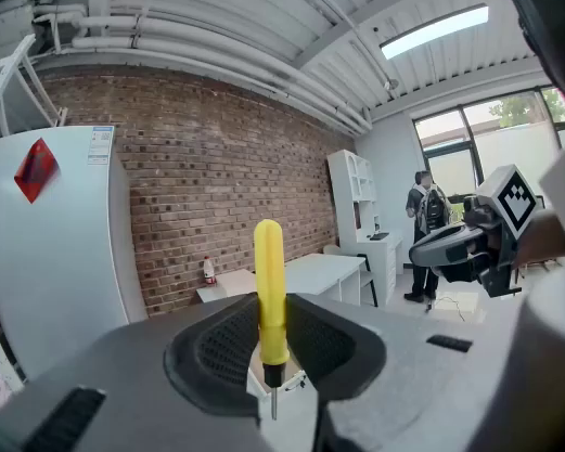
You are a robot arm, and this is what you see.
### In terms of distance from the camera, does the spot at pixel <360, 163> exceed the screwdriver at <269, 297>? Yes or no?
Yes

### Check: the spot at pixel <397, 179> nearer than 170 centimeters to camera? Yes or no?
No

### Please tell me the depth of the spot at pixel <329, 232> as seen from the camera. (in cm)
211.7

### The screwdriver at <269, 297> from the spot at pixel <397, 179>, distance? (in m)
3.322

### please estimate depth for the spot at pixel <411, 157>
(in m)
2.324

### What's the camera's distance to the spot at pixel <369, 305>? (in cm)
184.2

